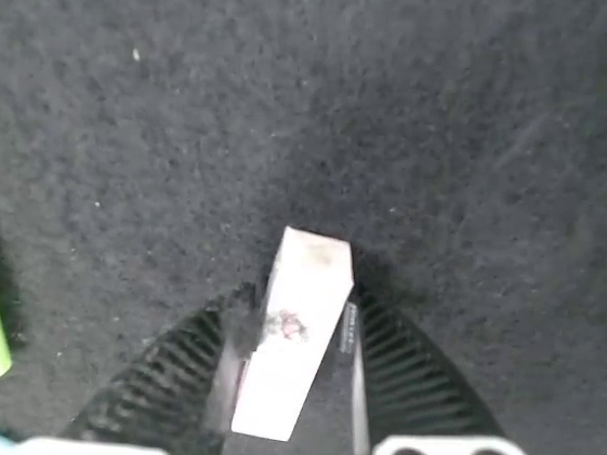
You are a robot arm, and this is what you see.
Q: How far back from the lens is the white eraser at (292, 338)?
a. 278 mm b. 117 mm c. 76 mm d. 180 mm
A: b
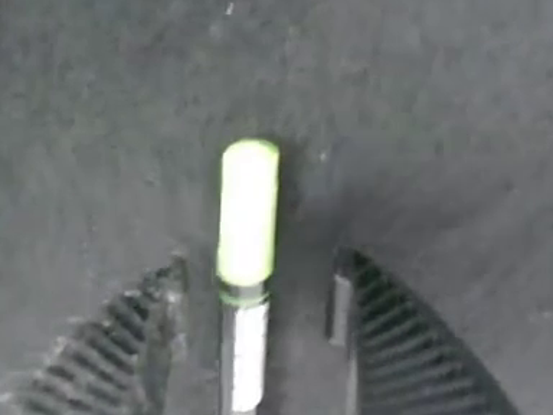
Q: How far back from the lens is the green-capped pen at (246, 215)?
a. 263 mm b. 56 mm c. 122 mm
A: c
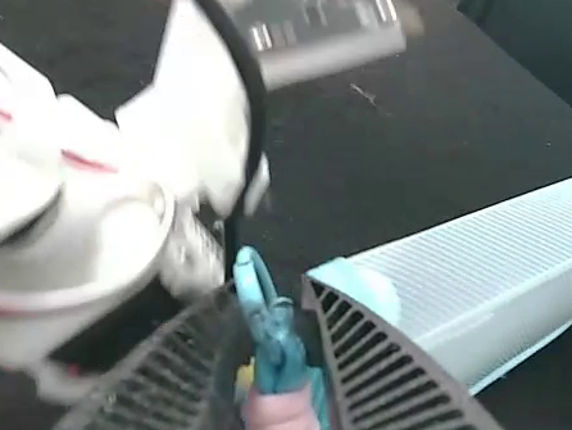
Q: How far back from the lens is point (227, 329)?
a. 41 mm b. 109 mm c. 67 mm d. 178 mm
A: b
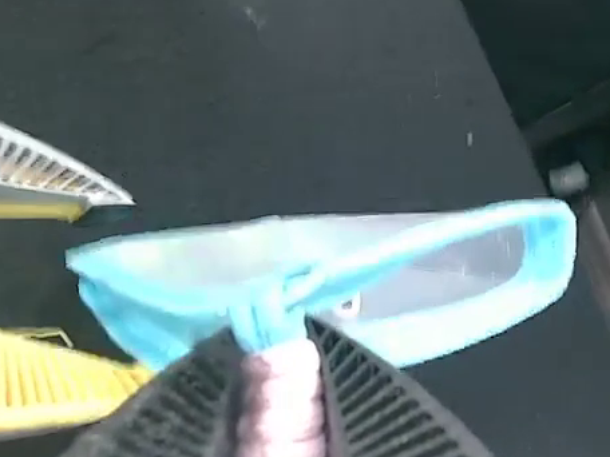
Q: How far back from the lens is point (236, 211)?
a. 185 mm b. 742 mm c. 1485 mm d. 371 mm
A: d
